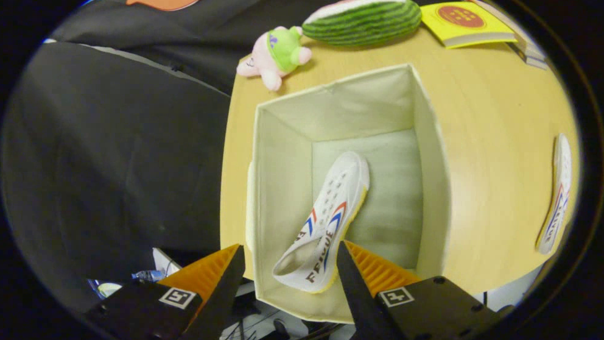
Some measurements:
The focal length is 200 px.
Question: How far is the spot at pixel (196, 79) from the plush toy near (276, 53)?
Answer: 583 mm

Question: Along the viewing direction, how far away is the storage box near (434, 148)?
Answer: 153 mm

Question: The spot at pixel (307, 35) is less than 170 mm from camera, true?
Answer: no

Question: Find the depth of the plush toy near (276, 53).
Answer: 375 mm

